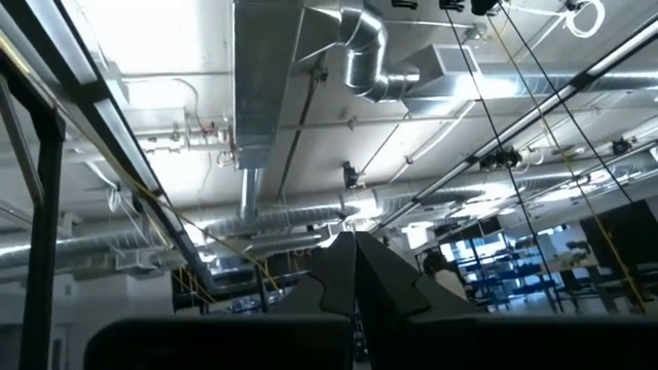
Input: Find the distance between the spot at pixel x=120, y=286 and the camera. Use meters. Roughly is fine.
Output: 4.87 m.
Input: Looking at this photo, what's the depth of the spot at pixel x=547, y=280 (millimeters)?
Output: 4496 mm.
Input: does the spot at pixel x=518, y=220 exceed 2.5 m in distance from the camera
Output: Yes.
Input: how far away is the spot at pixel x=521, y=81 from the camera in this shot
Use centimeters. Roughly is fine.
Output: 296 cm.
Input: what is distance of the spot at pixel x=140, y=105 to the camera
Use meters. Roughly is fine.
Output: 2.60 m.
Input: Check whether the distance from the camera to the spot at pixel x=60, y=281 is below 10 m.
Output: Yes.
